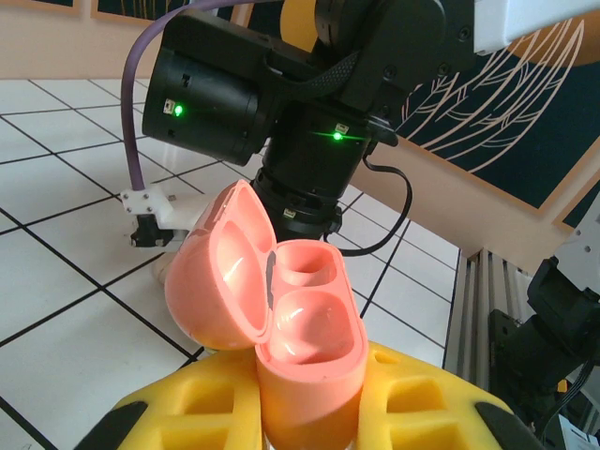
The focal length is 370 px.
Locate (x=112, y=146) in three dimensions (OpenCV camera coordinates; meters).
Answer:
(-0.251, -0.109, 0.497)

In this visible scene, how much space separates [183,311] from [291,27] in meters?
0.776

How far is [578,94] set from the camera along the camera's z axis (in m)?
0.571

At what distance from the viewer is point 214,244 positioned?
65 mm

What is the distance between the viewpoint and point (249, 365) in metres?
0.075

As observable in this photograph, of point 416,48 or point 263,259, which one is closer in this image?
point 263,259

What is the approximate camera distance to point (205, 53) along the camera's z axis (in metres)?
0.179

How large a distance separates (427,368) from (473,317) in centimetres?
48.7

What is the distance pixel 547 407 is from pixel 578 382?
0.135 feet

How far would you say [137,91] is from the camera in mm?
685

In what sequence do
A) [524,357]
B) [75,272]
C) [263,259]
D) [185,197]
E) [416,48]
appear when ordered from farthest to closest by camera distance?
[524,357] → [75,272] → [185,197] → [416,48] → [263,259]

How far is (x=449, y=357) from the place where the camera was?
1.347ft

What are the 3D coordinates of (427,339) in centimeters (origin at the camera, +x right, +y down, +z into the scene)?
(14.7, 12.8, 41.9)

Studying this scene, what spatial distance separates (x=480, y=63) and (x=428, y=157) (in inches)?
6.85

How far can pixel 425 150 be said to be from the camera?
2.282 ft

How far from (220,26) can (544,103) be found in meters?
0.611

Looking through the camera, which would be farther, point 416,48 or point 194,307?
point 416,48

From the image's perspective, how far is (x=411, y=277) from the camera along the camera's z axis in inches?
20.43

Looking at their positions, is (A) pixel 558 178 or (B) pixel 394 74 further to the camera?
(A) pixel 558 178

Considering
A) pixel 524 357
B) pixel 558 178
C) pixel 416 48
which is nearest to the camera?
pixel 416 48

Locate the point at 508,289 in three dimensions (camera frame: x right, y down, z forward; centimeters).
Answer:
(34.6, 10.2, 60.5)

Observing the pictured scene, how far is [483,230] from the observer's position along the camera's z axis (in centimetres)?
69.7

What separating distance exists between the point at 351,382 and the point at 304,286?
0.098 feet
